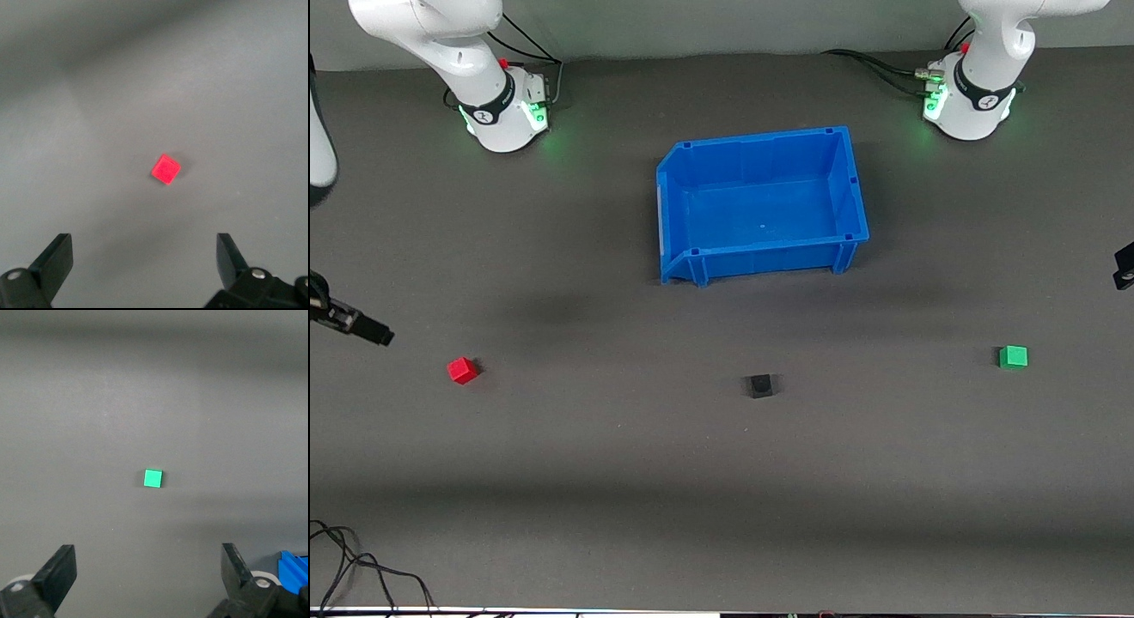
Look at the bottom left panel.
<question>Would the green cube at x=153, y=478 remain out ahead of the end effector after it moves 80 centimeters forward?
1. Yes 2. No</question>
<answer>2. No</answer>
